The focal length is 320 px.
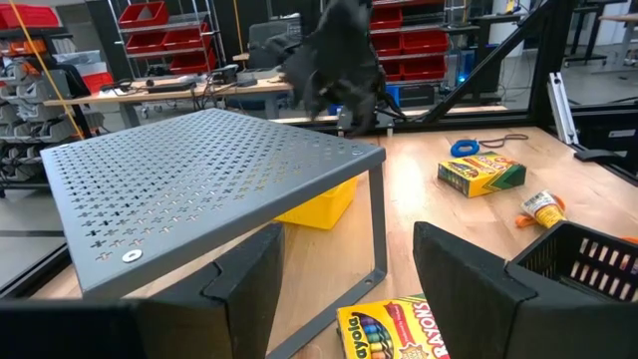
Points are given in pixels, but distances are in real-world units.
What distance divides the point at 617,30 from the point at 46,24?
19.797 ft

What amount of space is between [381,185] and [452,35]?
391.8cm

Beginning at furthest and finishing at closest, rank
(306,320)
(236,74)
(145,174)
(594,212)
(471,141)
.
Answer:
1. (236,74)
2. (471,141)
3. (594,212)
4. (306,320)
5. (145,174)

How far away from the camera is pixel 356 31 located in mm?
363

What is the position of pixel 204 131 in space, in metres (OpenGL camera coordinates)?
(-0.130, 0.057, -0.359)

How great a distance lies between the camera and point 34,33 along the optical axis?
2117 millimetres

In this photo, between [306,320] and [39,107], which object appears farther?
[39,107]

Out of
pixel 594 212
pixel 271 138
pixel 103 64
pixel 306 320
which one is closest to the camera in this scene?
pixel 306 320

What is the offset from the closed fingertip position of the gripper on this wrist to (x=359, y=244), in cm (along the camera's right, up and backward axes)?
(3.4, -5.3, -26.5)

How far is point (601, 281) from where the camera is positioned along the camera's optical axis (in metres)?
0.274

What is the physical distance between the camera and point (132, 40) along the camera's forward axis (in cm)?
371.3

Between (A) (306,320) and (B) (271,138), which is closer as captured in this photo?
(A) (306,320)

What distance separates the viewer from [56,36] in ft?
7.404

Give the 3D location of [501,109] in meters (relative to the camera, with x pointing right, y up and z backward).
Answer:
(0.410, 0.167, -0.729)

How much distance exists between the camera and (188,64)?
380.9cm

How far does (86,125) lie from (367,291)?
2.889 meters

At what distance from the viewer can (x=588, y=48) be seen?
4139 millimetres

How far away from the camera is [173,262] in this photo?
0.171 meters

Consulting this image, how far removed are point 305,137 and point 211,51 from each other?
3.985 meters

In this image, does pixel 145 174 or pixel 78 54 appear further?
pixel 78 54

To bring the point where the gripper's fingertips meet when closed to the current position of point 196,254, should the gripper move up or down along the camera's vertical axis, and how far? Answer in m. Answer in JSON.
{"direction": "down", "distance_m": 0.021}

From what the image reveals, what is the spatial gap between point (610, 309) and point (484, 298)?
2.7 cm

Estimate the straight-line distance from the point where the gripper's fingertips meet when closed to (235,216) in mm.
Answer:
99

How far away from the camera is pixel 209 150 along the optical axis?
0.983 ft

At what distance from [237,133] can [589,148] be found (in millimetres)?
726

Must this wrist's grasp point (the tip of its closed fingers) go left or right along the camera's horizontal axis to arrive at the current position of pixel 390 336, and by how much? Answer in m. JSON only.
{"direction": "right", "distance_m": 0.041}

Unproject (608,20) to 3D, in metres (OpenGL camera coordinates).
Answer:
(3.556, 2.010, -3.973)
